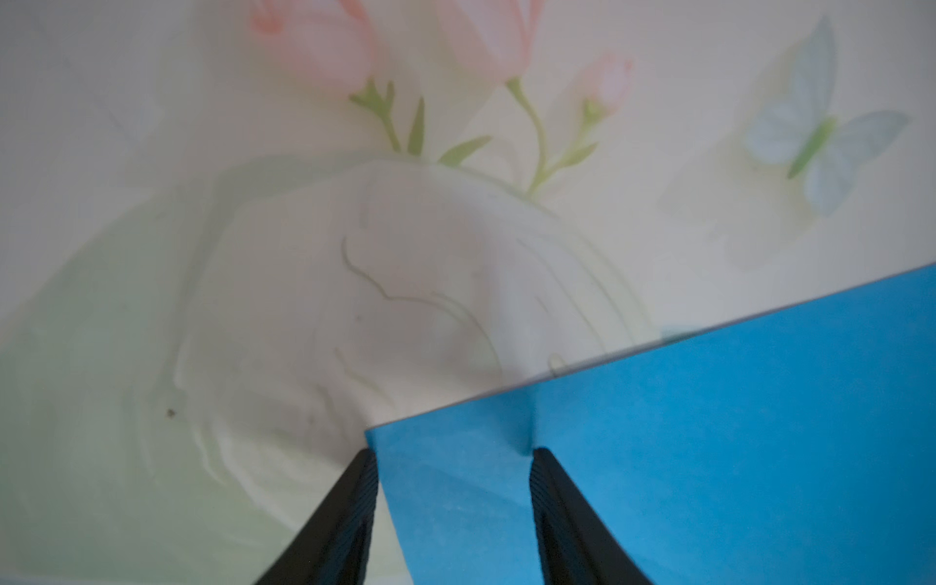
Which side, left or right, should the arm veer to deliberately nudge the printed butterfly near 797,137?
Right.

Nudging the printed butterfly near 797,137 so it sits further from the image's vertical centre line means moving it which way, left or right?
Right.

